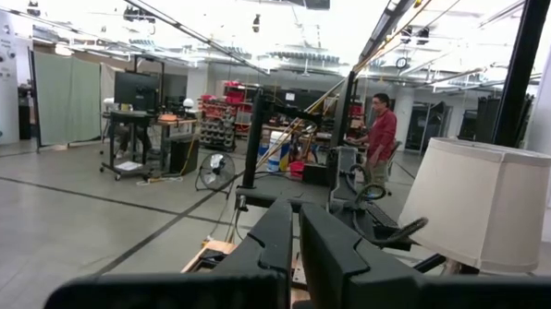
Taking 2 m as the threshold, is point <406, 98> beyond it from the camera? yes
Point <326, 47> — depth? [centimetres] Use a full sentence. The distance from the camera to point <326, 47> is 452.8 cm.
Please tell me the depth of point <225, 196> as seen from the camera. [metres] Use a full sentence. In this image, the depth of point <225, 196> is roughly 3.372 m.
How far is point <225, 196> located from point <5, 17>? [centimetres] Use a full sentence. As the crow flies, point <225, 196> to point <5, 17> is 415.2 cm.
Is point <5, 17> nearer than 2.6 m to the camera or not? no
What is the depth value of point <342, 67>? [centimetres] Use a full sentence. In this image, the depth of point <342, 67> is roughly 458.6 cm.
